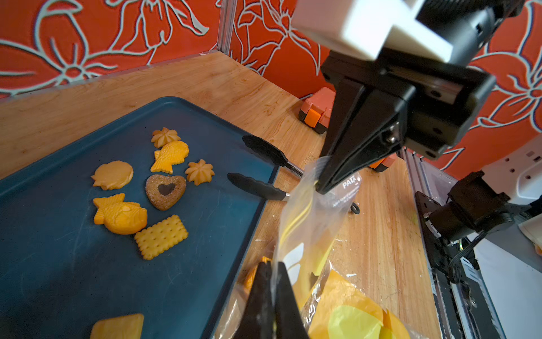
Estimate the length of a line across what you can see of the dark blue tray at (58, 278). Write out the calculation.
Actual size ≈ 29.7 cm
Edge pixels: (139, 108), (139, 313)
Apparent size = 313 - 108 = 205 px
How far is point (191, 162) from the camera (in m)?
0.31
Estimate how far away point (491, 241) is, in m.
0.46
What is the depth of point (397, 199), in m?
0.45
